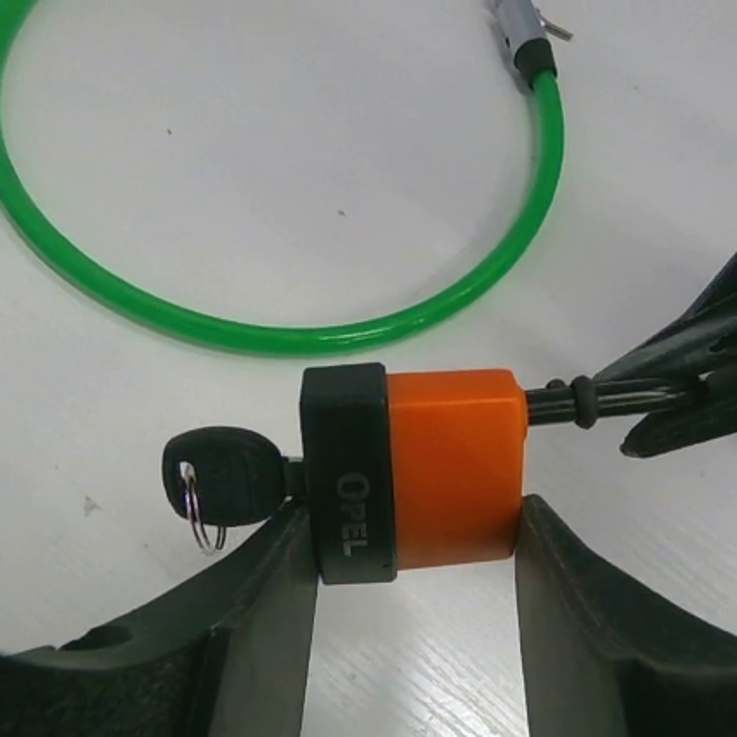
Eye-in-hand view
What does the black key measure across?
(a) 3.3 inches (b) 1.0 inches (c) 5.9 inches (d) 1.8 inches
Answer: b
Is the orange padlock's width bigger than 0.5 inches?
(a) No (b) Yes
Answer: b
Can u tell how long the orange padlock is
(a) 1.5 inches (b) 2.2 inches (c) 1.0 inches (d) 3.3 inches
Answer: a
